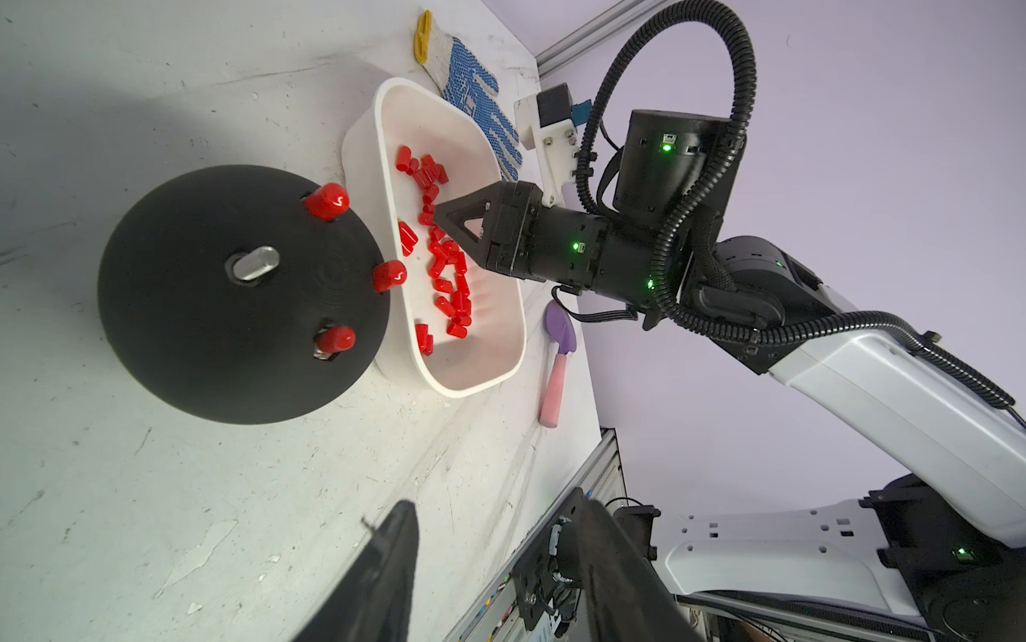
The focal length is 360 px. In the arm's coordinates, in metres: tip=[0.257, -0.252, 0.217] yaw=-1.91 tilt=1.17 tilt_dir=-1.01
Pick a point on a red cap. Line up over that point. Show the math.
Red cap: at (326, 204)
Spot straight below the gripper: (209, 485)
Gap right in the image ~ -0.025 m (as if seen from straight overhead; perspective puts the point's pixel right of the landing spot)
Gap up in the image ~ 0.109 m
Image right, in the arm's axes = (cos(yaw), sin(yaw)) = (cos(-1.91), sin(-1.91)) = (-0.333, -0.943)
Image up, in the arm's axes = (-sin(yaw), cos(yaw)) = (0.943, -0.333)
Move = gap right * image right + gap up * image up = -0.025 * (-0.333, -0.943) + 0.109 * (0.943, -0.333) = (0.111, -0.013) m
Goal = tip + move = (0.257, -0.252) + (0.111, -0.013) = (0.368, -0.265) m
Length of the move = sqrt(0.111**2 + (-0.013)**2) = 0.112 m
Lined up before moving (within 0.02 m)? 0.112 >= 0.02, so no
